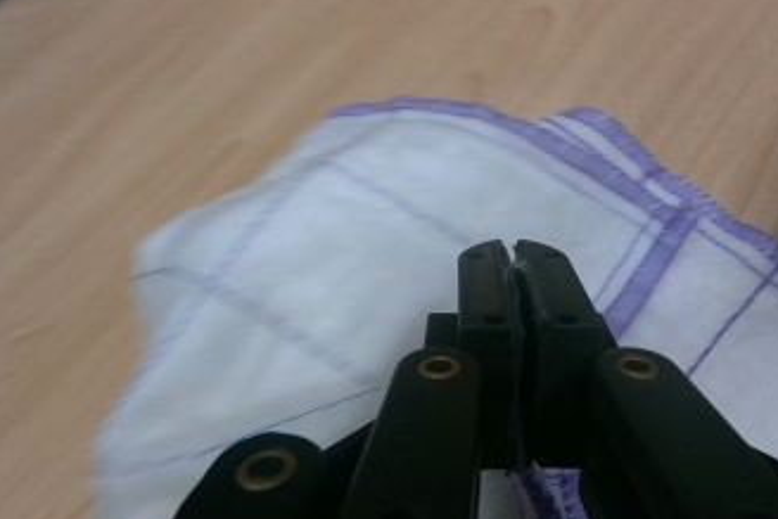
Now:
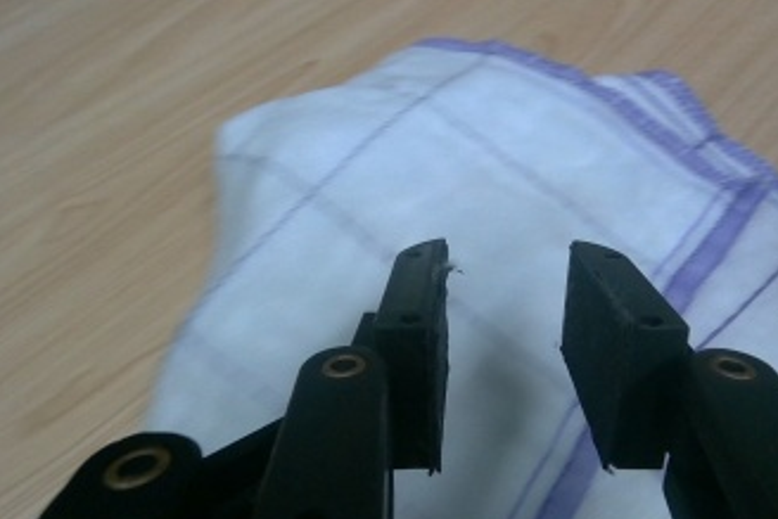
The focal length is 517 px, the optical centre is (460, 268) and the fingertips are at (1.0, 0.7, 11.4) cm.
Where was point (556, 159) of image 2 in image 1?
[471, 207]
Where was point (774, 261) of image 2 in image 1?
[721, 315]
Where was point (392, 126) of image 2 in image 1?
[293, 195]
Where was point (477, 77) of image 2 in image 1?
[386, 130]
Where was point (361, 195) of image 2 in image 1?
[264, 276]
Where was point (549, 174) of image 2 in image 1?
[464, 224]
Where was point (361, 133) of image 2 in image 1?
[258, 208]
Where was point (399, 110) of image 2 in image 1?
[300, 176]
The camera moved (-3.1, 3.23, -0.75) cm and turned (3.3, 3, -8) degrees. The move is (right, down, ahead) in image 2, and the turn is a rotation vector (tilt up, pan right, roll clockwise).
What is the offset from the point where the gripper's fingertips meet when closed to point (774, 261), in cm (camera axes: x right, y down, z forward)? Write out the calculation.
Same point in image 1: (721, 315)
Lens distortion: small
Without the rotation = (721, 315) rotated by (-3.3, -3, 8) degrees = (679, 377)
Disparity in y = 377 - 261 = 116 px
Pixels from centre = 377 - 268 = 109 px
Depth = (focal length · move down - pixels from centre · move ahead) / disparity = (517 · 3.23 - 109 · (-0.75)) / 116 = (1669.91 - (-81.75)) / 116 = 1751.66 / 116 = 15.1 cm
Right of the camera = (x - centre x) · depth / focal length = (774 - 460) · 15.1 / 517 = 9.2 cm
Down from the camera = (y - centre y) · depth / focal length = (261 - 268) · 15.1 / 517 = -0.2 cm
From the fingertips = (right, down, depth) - fingertips = (9.2, -0.2, 15.1) - (1.0, 0.7, 11.4) = (8.2, -0.9, 3.7) cm
Between the fingers? no
